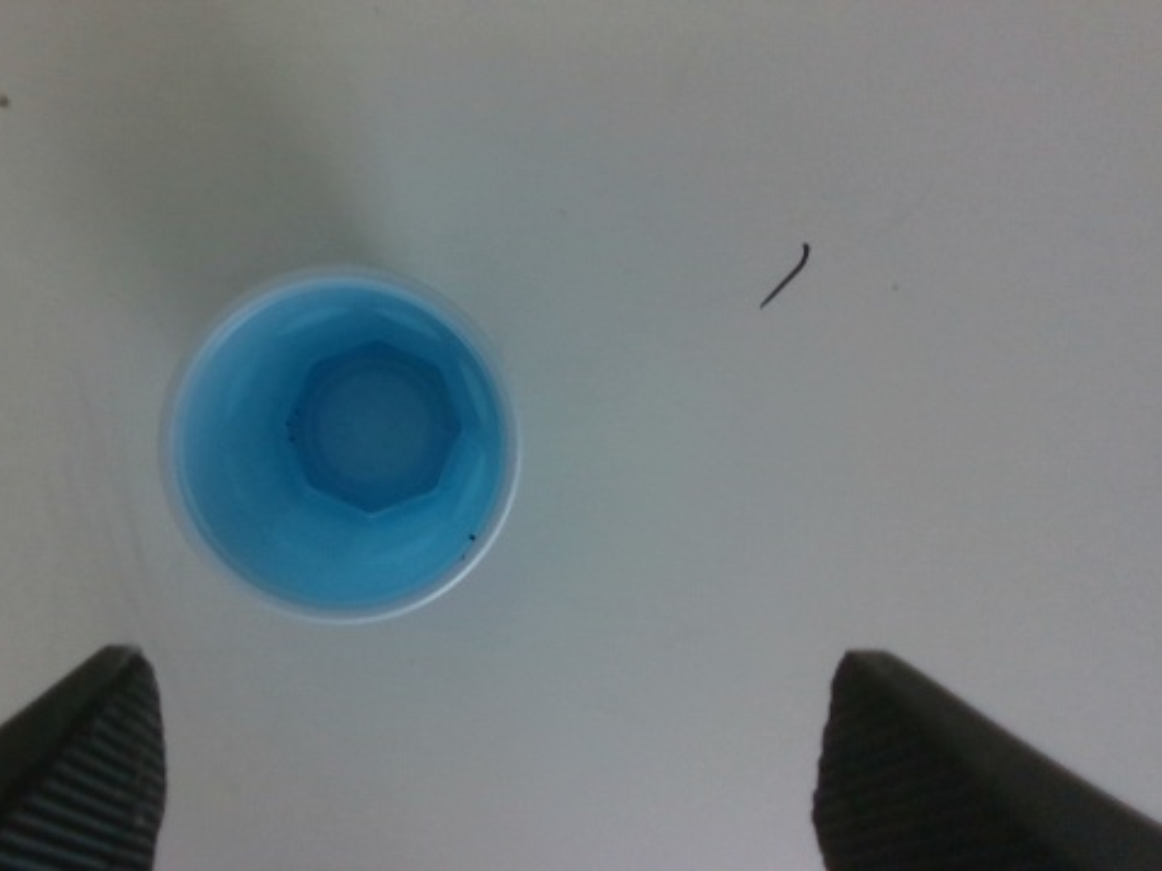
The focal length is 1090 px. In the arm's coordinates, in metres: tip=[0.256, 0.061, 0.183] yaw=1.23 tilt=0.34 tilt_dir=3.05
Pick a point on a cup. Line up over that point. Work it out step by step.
Cup: pixel (342, 446)
Where the gripper would land: (515, 530)
Offset right in the picture: about -0.048 m
Offset up in the picture: about 0.023 m
Picture right, in the arm's axes = (cos(yaw), sin(yaw)) = (cos(1.23), sin(1.23)) = (0.334, 0.942)
Picture up, in the arm's axes = (-sin(yaw), cos(yaw)) = (-0.942, 0.334)
Move = offset right * picture right + offset up * picture up = -0.048 * (0.334, 0.942) + 0.023 * (-0.942, 0.334) = (-0.038, -0.038) m
New position = tip + move = (0.256, 0.061) + (-0.038, -0.038) = (0.218, 0.023) m
Distance to move = sqrt((-0.038)^2 + (-0.038)^2) = 0.054 m
Lined up before the move (within 0.02 m)? 0.054 >= 0.02, so no
